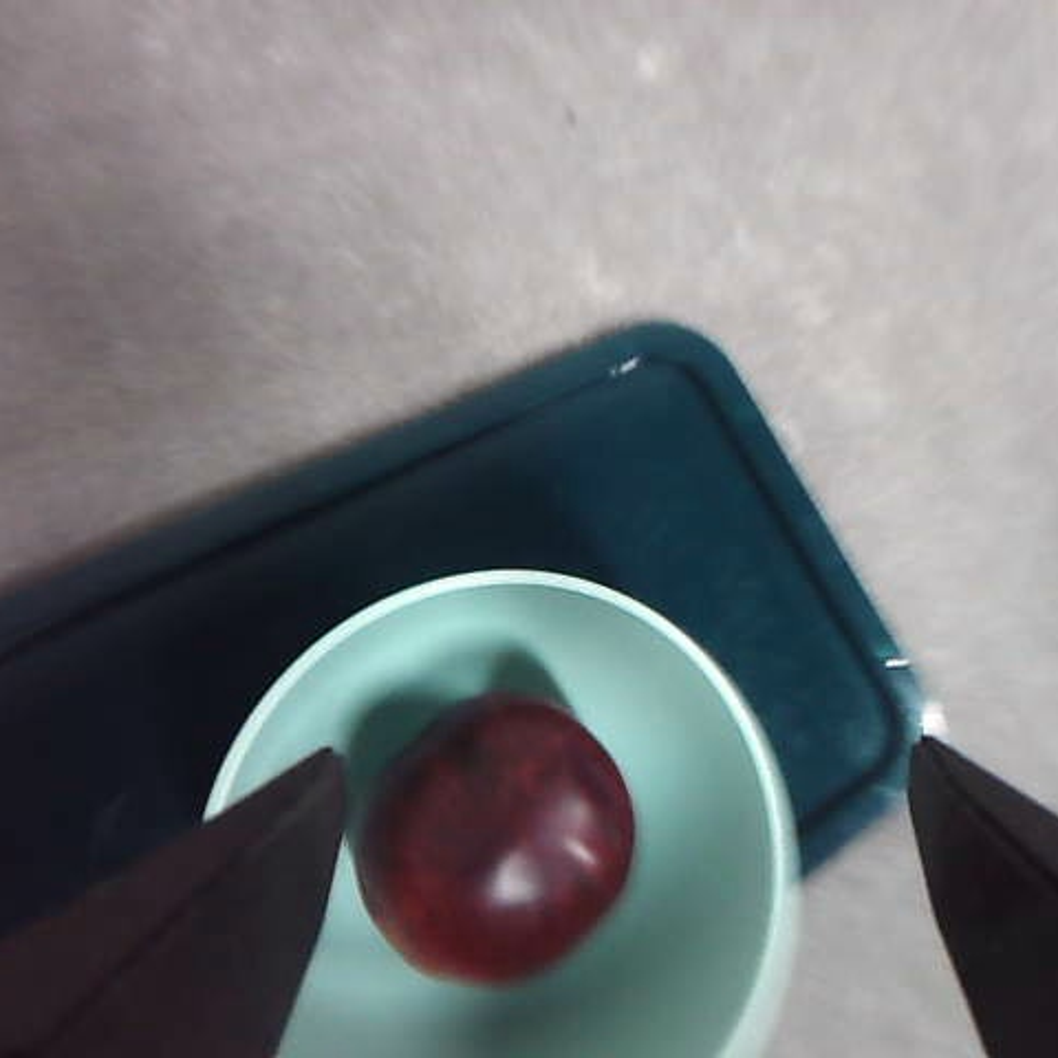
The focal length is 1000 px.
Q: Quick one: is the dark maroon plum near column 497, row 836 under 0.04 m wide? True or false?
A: False
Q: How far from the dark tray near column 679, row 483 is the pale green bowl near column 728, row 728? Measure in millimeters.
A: 95 mm
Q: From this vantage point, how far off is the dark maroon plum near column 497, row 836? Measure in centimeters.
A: 21.3 cm
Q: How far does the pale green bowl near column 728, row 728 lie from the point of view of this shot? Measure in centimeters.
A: 23.0 cm
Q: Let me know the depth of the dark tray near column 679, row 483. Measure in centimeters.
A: 30.3 cm
